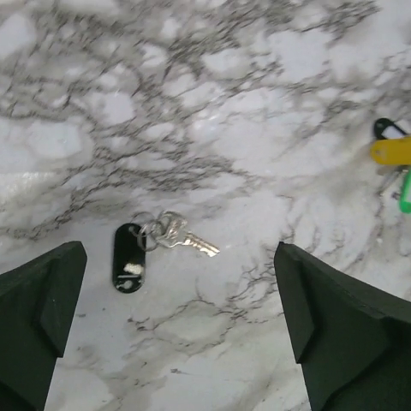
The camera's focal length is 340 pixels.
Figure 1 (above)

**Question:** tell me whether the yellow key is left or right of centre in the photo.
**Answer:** Right.

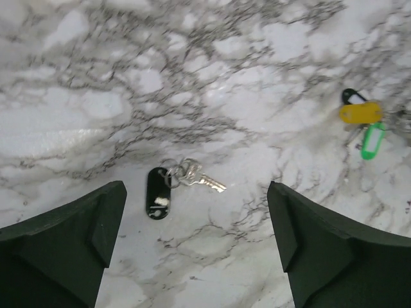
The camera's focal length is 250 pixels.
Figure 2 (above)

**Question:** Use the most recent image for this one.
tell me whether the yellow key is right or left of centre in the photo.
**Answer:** Right.

